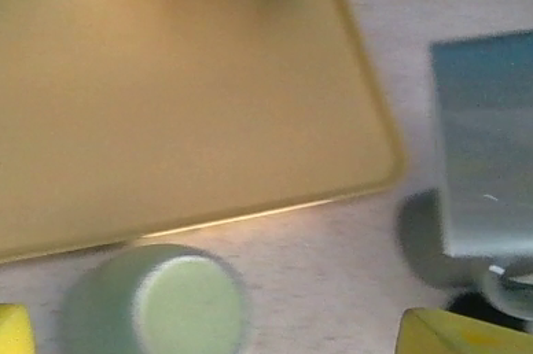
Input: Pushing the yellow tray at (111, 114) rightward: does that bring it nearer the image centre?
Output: Yes.
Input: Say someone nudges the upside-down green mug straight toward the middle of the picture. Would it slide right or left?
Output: Right.
